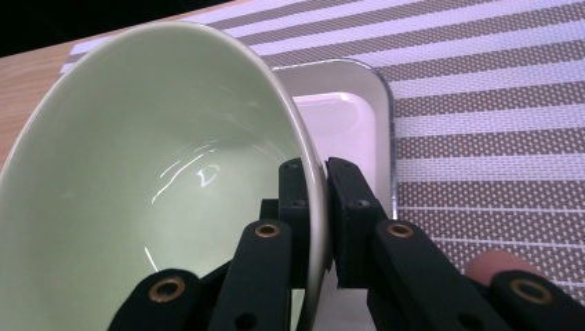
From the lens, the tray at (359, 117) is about fifteen centimetres away.
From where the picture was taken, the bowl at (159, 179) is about eighteen centimetres away.
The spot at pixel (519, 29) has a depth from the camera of fifteen centimetres.
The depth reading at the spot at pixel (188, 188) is seventeen centimetres.
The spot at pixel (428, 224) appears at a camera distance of twelve centimetres.
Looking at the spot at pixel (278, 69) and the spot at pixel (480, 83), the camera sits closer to the spot at pixel (480, 83).
